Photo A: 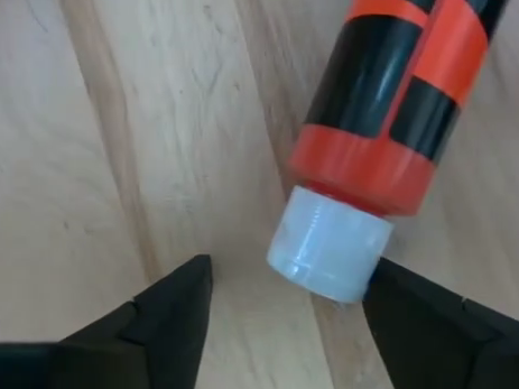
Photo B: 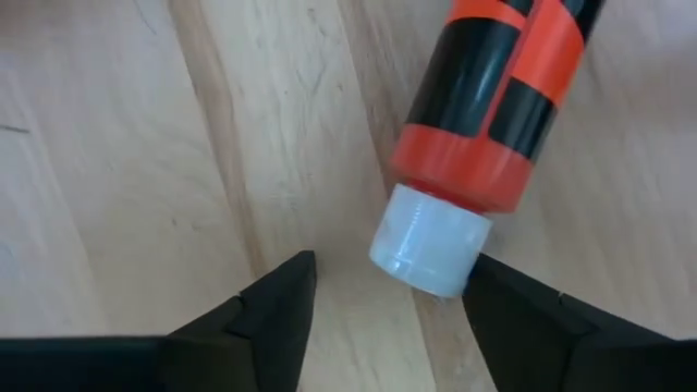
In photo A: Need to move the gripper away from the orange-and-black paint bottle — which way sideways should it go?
left

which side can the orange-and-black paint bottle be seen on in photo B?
right

